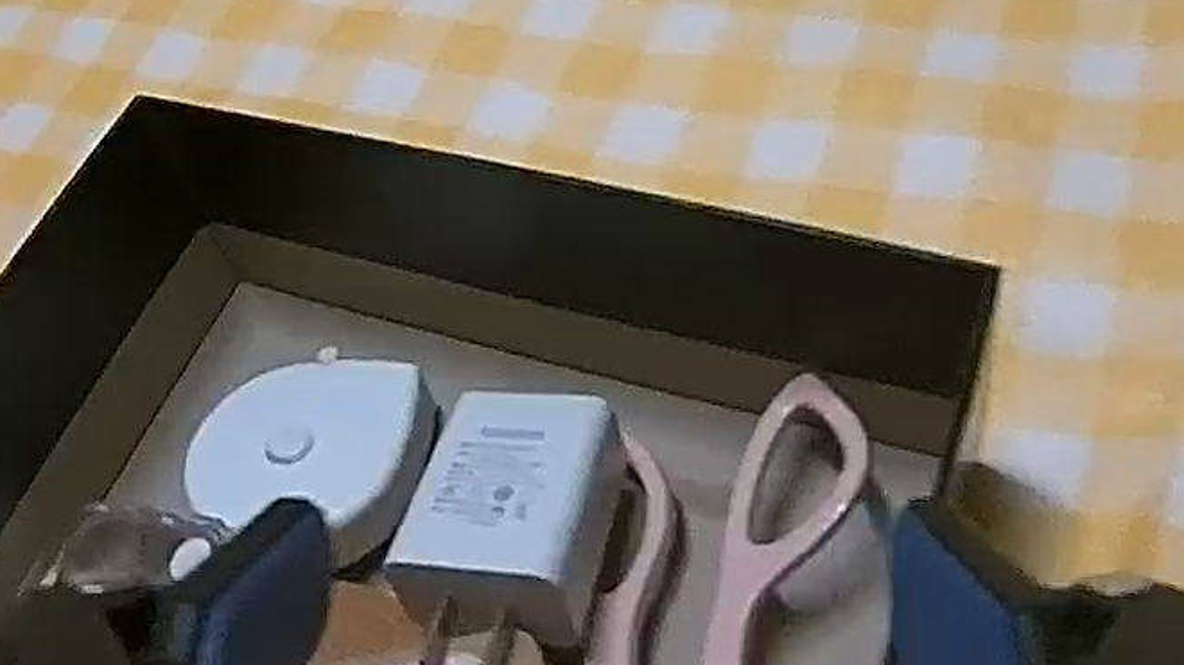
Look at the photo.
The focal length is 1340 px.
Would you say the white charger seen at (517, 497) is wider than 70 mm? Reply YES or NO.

NO.

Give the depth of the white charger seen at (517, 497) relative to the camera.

250 mm.

